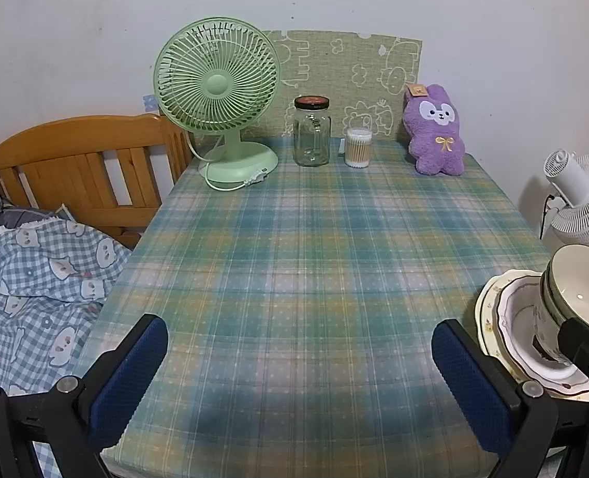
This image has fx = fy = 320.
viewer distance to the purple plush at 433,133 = 61 centimetres
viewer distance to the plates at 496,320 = 29 centimetres
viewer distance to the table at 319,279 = 41 centimetres
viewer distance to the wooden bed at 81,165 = 78 centimetres
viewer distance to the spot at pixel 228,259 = 45 centimetres
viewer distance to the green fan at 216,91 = 46 centimetres
